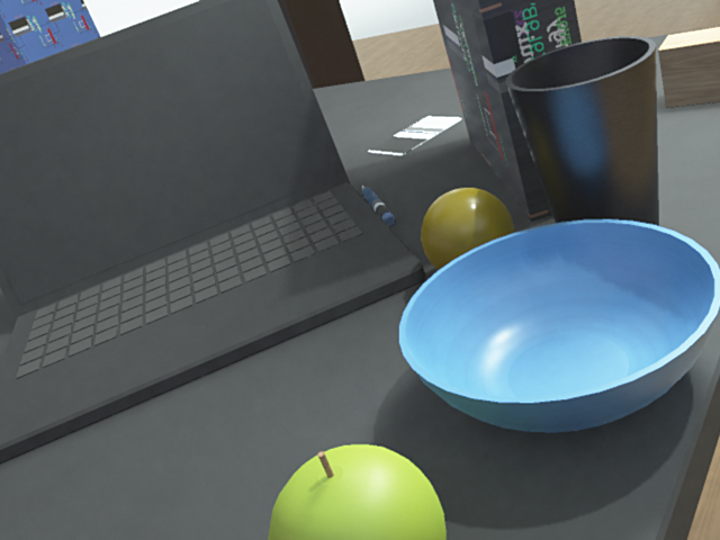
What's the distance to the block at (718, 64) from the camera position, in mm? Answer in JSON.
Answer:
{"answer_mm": 561}
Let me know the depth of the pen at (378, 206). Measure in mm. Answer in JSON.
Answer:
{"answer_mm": 588}
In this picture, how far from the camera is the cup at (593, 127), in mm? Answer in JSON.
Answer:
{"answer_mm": 379}
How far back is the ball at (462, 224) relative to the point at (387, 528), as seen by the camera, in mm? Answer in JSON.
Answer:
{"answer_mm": 183}
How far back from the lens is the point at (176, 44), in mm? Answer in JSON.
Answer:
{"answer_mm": 616}
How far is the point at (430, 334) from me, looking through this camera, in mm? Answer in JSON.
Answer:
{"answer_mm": 368}
